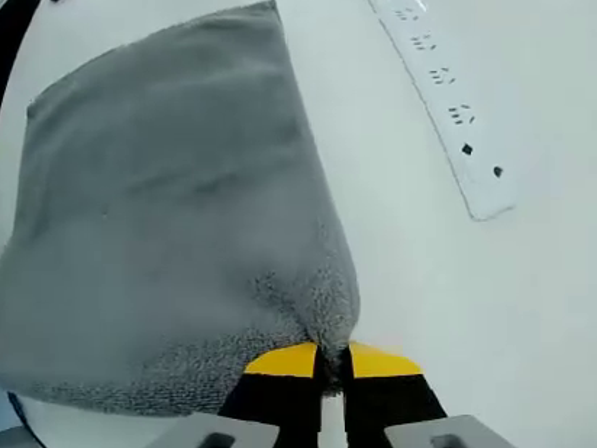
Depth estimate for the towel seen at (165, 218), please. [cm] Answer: 22.4 cm
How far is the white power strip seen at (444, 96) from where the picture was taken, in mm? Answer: 234 mm
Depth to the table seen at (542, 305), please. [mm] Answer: 198 mm
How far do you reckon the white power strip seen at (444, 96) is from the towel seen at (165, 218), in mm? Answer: 256 mm
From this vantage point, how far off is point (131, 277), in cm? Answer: 22.0 cm
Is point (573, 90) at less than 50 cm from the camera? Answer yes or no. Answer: yes
